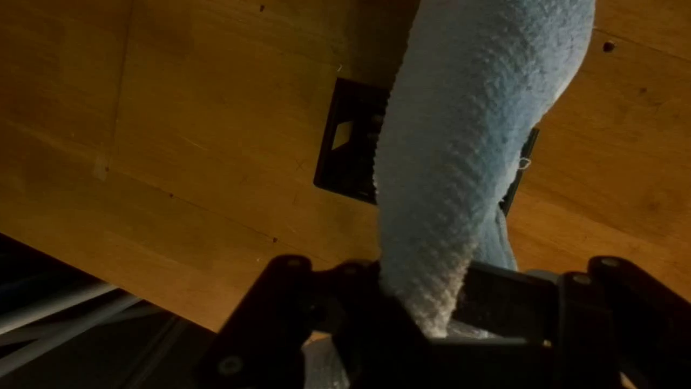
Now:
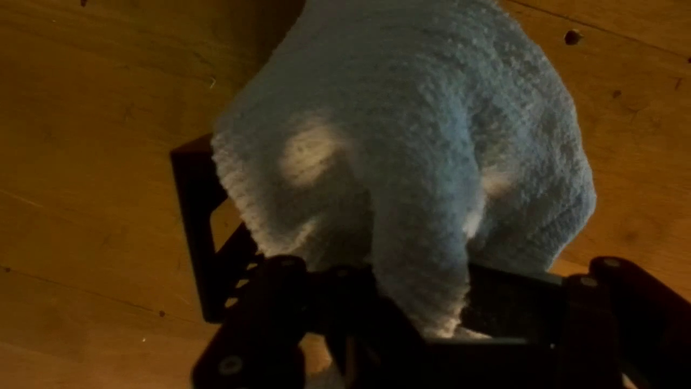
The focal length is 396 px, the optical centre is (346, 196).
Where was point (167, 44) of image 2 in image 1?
[313, 39]
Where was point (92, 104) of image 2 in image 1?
[255, 78]
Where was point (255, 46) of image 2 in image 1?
[373, 43]
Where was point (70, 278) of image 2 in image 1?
[214, 205]
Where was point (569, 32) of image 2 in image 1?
[606, 43]
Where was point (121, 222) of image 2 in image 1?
[258, 165]
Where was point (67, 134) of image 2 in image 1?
[233, 99]
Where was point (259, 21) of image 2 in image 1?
[379, 26]
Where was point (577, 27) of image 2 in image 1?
[612, 39]
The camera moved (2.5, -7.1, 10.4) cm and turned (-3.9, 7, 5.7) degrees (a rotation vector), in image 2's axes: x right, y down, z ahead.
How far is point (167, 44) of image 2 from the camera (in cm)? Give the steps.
Same point in image 1: (313, 39)
Lens distortion: small
Corrected for the turn = (313, 39) rotated by (3.9, -7, -5.7) degrees = (244, 10)
Disparity in x = 244 − 167 = 77 px
Pixels from centre = 244 − 346 = -102 px
Depth = (focal length × move right − pixels from centre × move ahead) ÷ disparity = (396 × 2.5 − (-102) × 10.4) ÷ 77 = (990 − (-1060.8)) ÷ 77 = 2050.8 ÷ 77 = 26.6 cm
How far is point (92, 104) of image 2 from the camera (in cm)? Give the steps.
Same point in image 1: (255, 78)
Lens distortion: small
Corrected for the turn = (255, 78) rotated by (3.9, -7, -5.7) degrees = (186, 56)
Disparity in x = 186 − 92 = 94 px
Pixels from centre = 186 − 346 = -160 px
Depth = (focal length × move right − pixels from centre × move ahead) ÷ disparity = (396 × 2.5 − (-160) × 10.4) ÷ 94 = (990 − (-1664)) ÷ 94 = 2654 ÷ 94 = 28.2 cm
